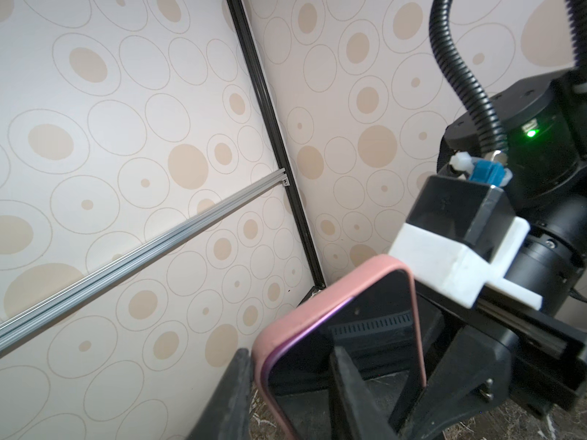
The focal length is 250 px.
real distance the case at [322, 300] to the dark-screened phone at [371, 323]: 0.025 m
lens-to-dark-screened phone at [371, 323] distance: 0.102 m
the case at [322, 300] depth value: 0.095 m
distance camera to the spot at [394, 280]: 0.100 m
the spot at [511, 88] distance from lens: 0.178 m
